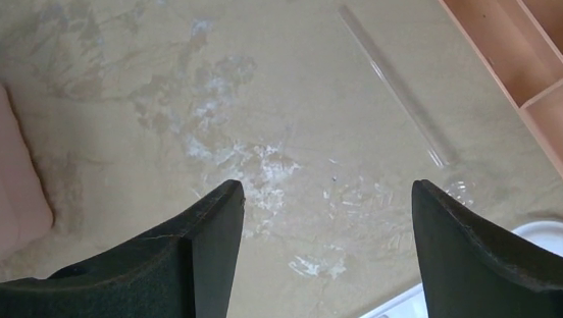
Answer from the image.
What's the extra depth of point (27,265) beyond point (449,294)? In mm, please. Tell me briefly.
by 387 millimetres
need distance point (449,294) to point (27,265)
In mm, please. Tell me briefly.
~494 millimetres
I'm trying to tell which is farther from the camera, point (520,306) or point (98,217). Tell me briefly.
I think point (98,217).
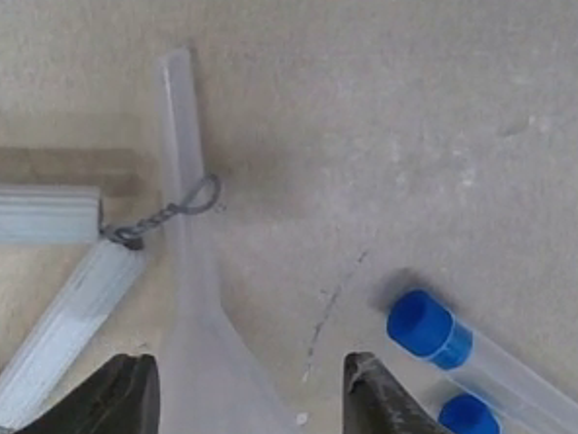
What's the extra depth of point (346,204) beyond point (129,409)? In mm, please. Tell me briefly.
by 59 millimetres
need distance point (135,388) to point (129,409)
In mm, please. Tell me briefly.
~5 millimetres
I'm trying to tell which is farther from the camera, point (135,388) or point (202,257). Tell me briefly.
I think point (202,257).
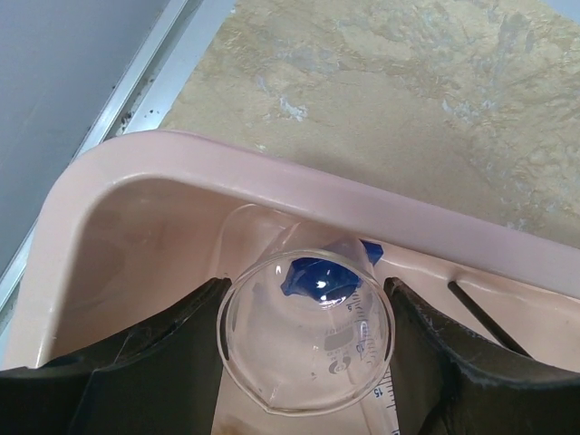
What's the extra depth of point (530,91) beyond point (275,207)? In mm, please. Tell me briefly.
by 123 millimetres
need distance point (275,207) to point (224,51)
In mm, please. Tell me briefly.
~181 millimetres
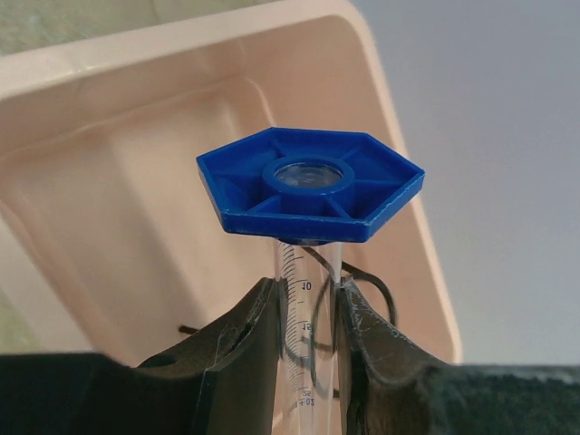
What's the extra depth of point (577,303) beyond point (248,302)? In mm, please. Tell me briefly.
by 235 millimetres
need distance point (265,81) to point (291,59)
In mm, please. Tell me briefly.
~35 millimetres
